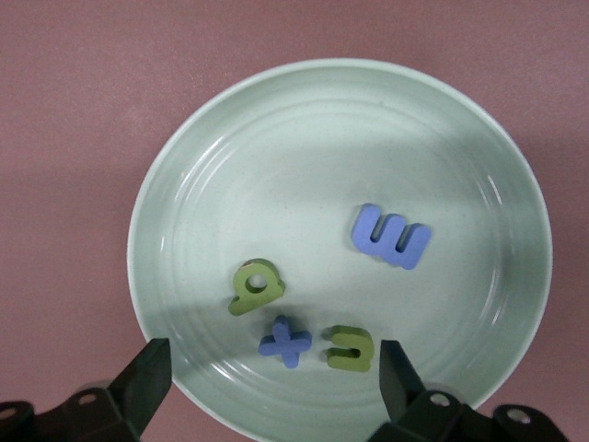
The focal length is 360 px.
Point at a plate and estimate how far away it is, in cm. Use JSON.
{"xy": [269, 174], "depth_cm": 18.2}
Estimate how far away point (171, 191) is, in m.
0.17
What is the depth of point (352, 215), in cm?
18.6
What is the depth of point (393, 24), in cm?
16.7
